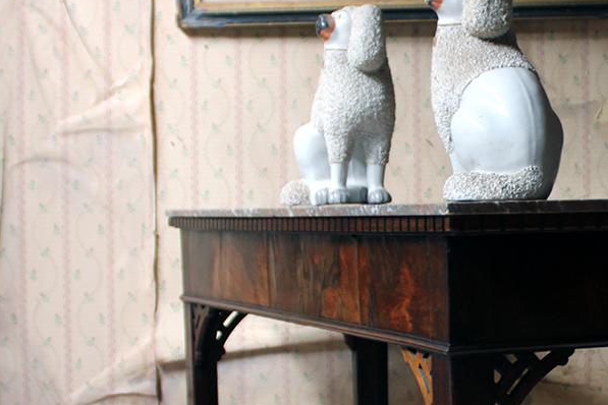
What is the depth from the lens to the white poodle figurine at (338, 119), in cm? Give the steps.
Edge pixels: (349, 6), (336, 205)
Actual size across the line of sight ≈ 32.3 cm
Apparent size = √((349 - 336)² + (205 - 6)²) = 199 px
Focal length ≈ 1310 px
Depth = focal length · actual size / apparent size = 1310 · 32.3 / 199 = 212.6 cm
